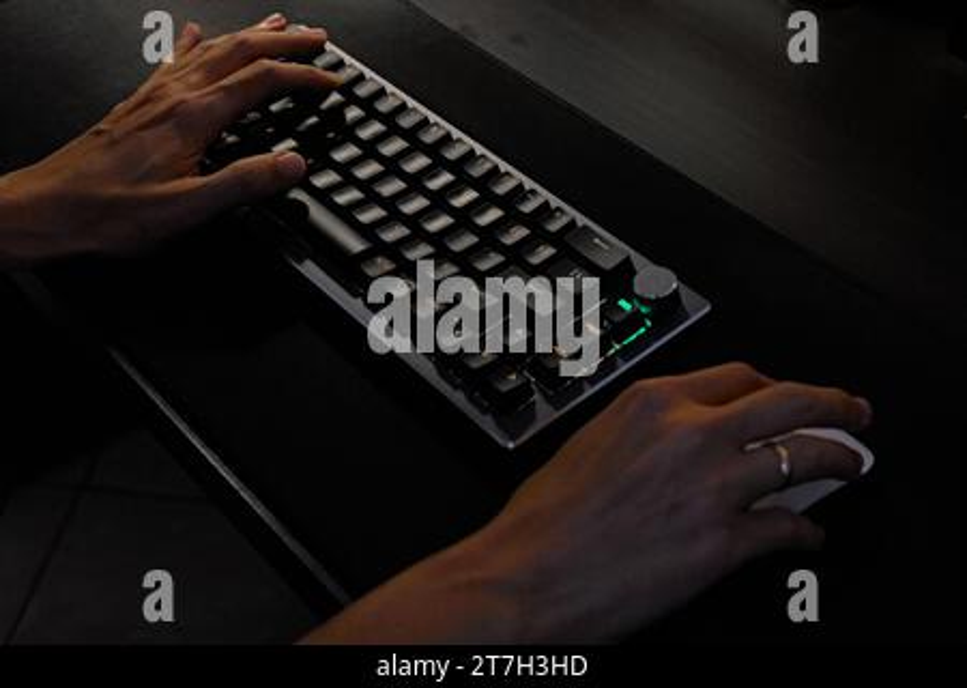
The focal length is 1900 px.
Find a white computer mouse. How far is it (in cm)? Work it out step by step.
Position in the image: (817, 486)
Opposite edges: (753, 508), (856, 439)
Apparent size = √((856 - 753)² + (508 - 439)²) = 124 px
Real size ≈ 6.4 cm
Depth = focal length · real size / apparent size = 1900 · 6.4 / 124 = 98.1 cm
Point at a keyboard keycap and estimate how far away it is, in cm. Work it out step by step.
Position in the image: (327, 226)
Opposite edges: (289, 192), (364, 252)
Apparent size = √((364 - 289)² + (252 - 192)²) = 96 px
Real size ≈ 5.6 cm
Depth = focal length · real size / apparent size = 1900 · 5.6 / 96 = 110.8 cm
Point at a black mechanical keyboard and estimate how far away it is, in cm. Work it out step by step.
Position in the image: (456, 226)
Opposite edges: (258, 110), (632, 364)
Apparent size = √((632 - 258)² + (364 - 110)²) = 452 px
Real size ≈ 26.2 cm
Depth = focal length · real size / apparent size = 1900 · 26.2 / 452 = 110.1 cm
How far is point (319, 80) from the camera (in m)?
1.193
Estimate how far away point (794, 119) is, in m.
1.230
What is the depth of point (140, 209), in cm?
114.7
